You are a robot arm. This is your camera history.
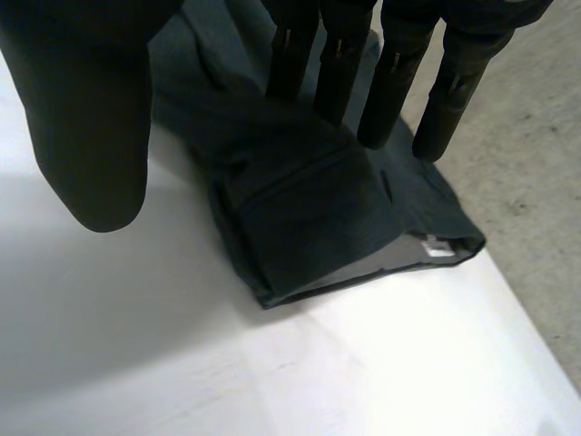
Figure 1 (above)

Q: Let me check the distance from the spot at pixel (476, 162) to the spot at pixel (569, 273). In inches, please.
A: 8.2 inches
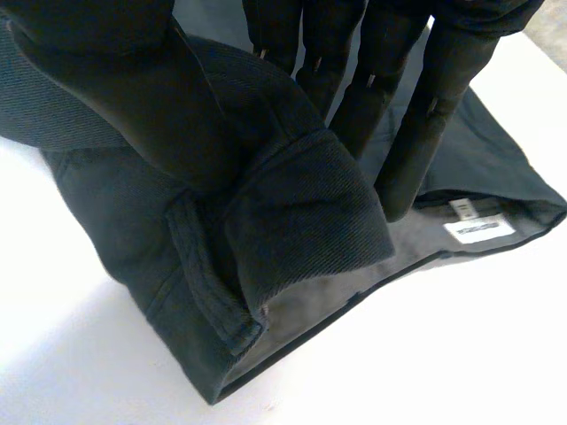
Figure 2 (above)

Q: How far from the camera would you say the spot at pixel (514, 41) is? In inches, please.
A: 20.6 inches
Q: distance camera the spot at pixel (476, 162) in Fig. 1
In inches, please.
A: 23.0 inches
